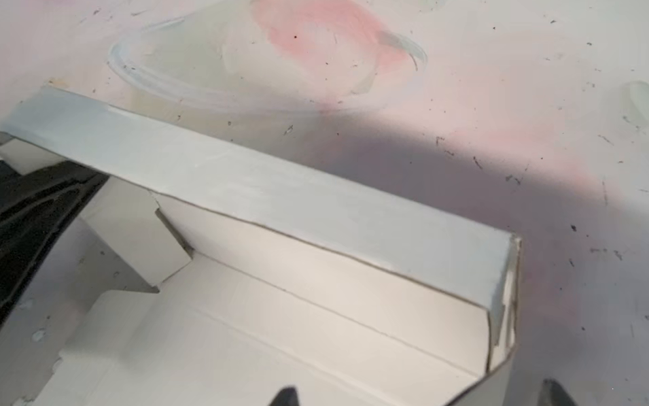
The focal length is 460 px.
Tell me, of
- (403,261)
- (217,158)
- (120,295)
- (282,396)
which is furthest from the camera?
(120,295)

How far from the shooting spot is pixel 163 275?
30.6 cm

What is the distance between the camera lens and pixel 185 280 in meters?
0.304

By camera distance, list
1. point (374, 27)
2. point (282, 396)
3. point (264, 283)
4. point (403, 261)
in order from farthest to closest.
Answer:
point (374, 27) > point (264, 283) > point (403, 261) > point (282, 396)

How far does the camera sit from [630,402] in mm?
209

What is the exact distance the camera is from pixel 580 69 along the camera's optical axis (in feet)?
0.986

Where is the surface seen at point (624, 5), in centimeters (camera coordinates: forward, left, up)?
(31.6, -24.0, 14.7)

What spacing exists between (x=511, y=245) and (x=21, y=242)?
213 mm

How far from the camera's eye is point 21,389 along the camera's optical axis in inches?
11.85

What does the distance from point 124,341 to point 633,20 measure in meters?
0.403

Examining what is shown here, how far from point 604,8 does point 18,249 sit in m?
0.398

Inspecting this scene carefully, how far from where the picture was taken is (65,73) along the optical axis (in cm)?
43.2

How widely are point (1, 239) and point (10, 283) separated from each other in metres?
0.018

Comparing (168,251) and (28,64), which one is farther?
(28,64)

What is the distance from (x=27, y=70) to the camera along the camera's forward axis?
0.447 metres

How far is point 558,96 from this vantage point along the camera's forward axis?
29.5 cm

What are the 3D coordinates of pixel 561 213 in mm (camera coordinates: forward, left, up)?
(259, -144, -6)

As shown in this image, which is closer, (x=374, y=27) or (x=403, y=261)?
(x=403, y=261)

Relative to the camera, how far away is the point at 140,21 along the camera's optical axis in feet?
1.466

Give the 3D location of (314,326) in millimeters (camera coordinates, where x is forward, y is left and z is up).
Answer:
(269, 2, -62)

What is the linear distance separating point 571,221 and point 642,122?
0.089 meters

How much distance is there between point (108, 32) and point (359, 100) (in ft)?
0.841

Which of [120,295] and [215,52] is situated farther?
[215,52]
